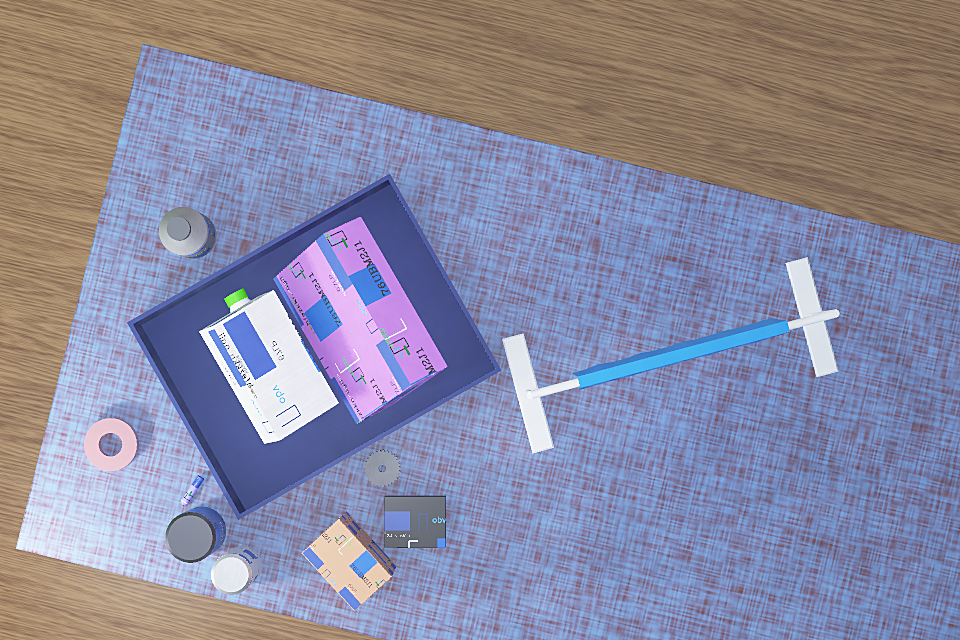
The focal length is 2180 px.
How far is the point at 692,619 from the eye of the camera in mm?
2947

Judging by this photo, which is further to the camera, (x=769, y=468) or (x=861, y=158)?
(x=861, y=158)

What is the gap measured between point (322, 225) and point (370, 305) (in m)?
0.224

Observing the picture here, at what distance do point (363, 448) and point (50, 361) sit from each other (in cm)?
118.9

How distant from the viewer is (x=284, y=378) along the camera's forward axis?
111.28 inches

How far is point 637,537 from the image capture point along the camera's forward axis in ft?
9.678

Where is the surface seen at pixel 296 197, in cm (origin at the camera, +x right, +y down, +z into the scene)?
(-24.9, -16.7, 296.1)

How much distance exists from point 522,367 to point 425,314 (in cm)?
15.0

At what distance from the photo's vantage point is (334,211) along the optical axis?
9.527 feet

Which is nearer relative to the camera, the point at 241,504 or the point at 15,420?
the point at 241,504

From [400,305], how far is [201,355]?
1.060 ft

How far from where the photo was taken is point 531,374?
2.943 metres

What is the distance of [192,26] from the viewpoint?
3905 mm

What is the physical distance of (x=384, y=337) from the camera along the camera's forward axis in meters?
2.770

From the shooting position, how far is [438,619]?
2.948 m

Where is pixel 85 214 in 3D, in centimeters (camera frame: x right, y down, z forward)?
(-70.6, -18.9, 389.7)

